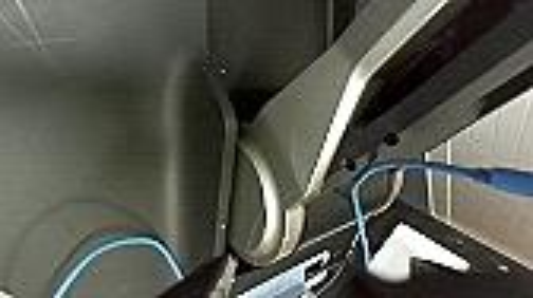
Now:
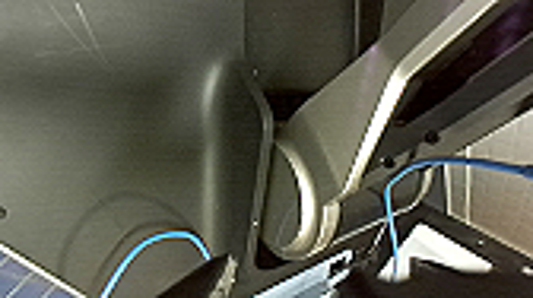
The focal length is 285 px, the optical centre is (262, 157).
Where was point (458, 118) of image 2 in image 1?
[416, 119]
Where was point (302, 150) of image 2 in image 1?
[266, 152]
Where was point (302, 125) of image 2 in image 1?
[266, 125]
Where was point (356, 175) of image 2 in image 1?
[318, 178]
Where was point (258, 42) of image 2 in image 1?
[226, 40]
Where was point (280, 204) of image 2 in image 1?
[246, 208]
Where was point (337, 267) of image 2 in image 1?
[313, 271]
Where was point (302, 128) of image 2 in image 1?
[266, 128]
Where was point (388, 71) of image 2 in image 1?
[347, 71]
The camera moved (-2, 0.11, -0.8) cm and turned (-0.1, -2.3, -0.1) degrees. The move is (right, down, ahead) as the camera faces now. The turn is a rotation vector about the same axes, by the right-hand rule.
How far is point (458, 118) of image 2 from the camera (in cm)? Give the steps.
In image 1: (416, 119)
Lens distortion: small
Without the rotation = (416, 119) rotated by (0.1, 2.3, 0.1) degrees = (431, 118)
Parallax in x = 431 - 458 = -27 px
Pixels from centre = 431 - 262 = 169 px
Depth = (focal length * move right - pixels from centre * move ahead) / parallax = (285 * (-2) - 169 * (-0.8)) / (-27) = (-570 - (-135.2)) / (-27) = -434.8 / (-27) = 16.1 cm
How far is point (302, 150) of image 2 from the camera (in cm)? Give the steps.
In image 1: (266, 152)
Lens distortion: small
Without the rotation = (266, 152) rotated by (0.1, 2.3, 0.1) degrees = (277, 152)
Parallax in x = 277 - 302 = -25 px
Pixels from centre = 277 - 262 = 15 px
Depth = (focal length * move right - pixels from centre * move ahead) / parallax = (285 * (-2) - 15 * (-0.8)) / (-25) = (-570 - (-12)) / (-25) = -558 / (-25) = 22.3 cm
